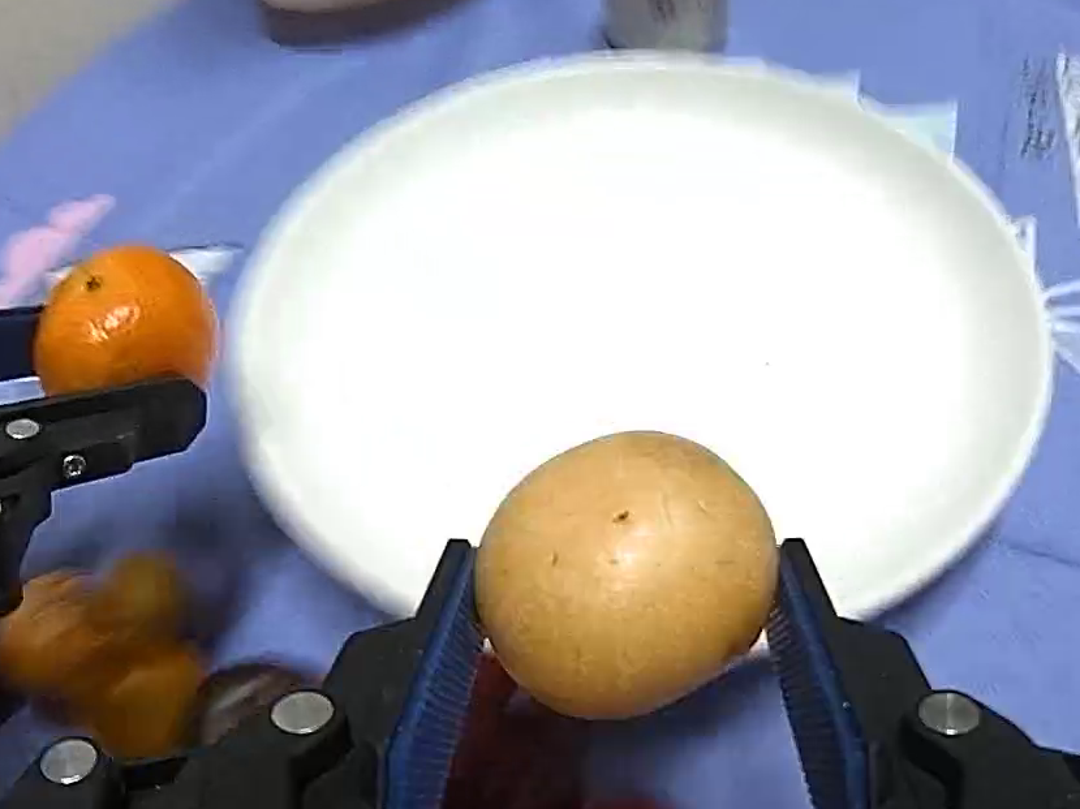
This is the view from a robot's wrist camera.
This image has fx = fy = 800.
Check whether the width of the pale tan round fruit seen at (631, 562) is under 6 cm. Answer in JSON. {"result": true}
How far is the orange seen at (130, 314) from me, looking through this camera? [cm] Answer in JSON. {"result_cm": 15.6}
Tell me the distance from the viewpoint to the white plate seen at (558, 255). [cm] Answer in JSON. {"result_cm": 29.5}
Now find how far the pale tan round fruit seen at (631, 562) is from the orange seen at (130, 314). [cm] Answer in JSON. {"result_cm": 12.9}
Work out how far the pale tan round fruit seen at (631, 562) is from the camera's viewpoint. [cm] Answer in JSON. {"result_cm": 10.2}
